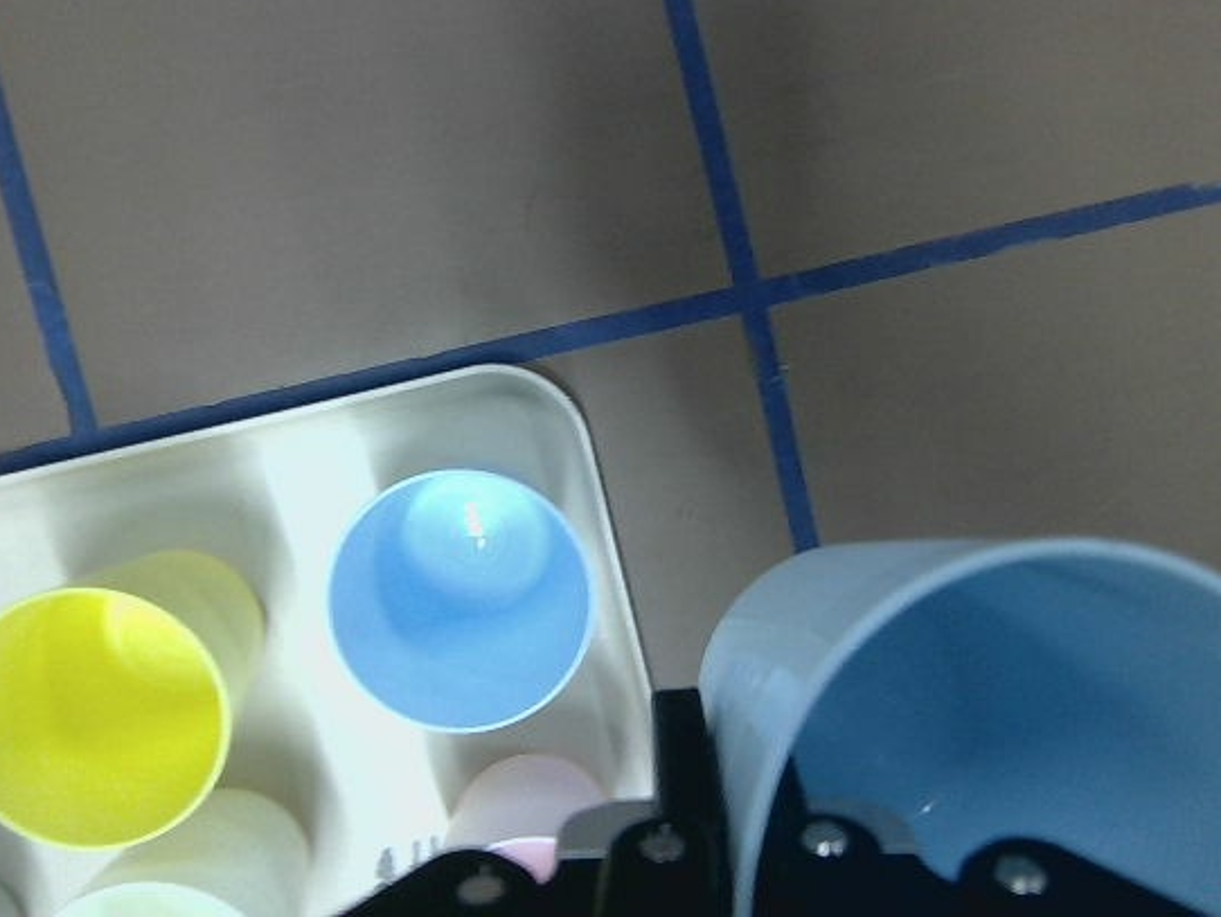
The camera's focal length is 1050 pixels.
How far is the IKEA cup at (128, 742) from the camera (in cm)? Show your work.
Real size: about 8.3 cm
Endpoints: (71, 587), (161, 832)
Size in the image = sqrt((161 - 71)^2 + (832 - 587)^2) = 261 px
Distance from the camera = focal length * real size / size in the image = 1050 * 8.3 / 261 = 33.4 cm
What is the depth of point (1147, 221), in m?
0.389
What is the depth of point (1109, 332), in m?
0.392
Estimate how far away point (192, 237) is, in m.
0.358
